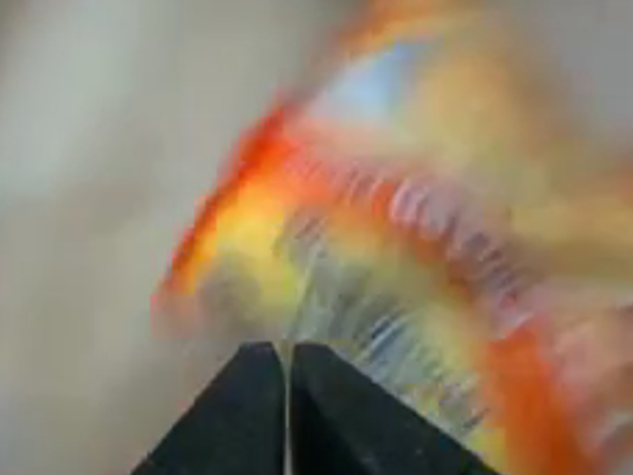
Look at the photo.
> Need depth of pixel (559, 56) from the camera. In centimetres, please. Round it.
Around 26 cm
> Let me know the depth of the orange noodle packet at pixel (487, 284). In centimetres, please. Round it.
Around 23 cm
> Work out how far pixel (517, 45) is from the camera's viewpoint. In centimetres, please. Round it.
Around 27 cm
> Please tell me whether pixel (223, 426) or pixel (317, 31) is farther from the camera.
Pixel (317, 31)
